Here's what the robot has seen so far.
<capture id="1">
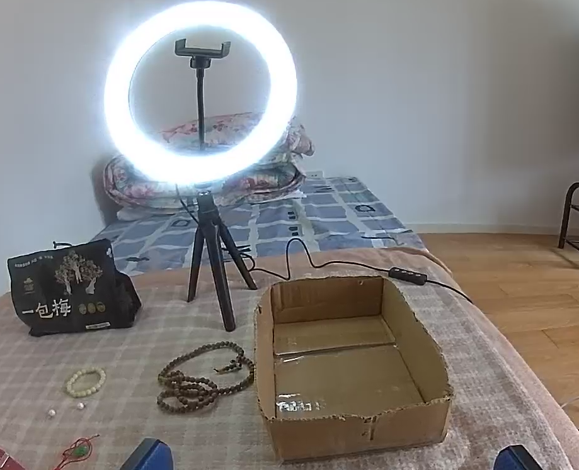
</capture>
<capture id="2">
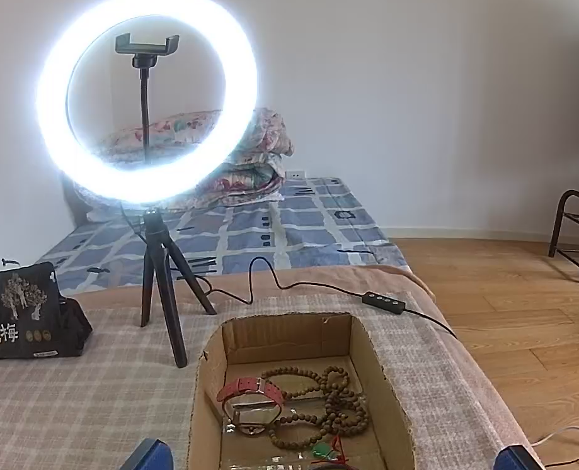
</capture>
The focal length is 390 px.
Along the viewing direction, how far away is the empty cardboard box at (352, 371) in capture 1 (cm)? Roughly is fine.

The distance between the camera and the empty cardboard box at (352, 371) in capture 1 comes out to 41cm.

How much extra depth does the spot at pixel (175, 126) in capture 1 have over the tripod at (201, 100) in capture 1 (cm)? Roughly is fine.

Subtracting the depth of the tripod at (201, 100) in capture 1 from that of the spot at pixel (175, 126) in capture 1 gives 84cm.

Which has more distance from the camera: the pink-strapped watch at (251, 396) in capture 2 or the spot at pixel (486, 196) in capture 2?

Comparing the pink-strapped watch at (251, 396) in capture 2 and the spot at pixel (486, 196) in capture 2, the more distant object is the spot at pixel (486, 196) in capture 2.

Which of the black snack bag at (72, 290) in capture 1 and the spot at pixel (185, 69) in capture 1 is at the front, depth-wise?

Between the black snack bag at (72, 290) in capture 1 and the spot at pixel (185, 69) in capture 1, the one more in the foreground is the black snack bag at (72, 290) in capture 1.

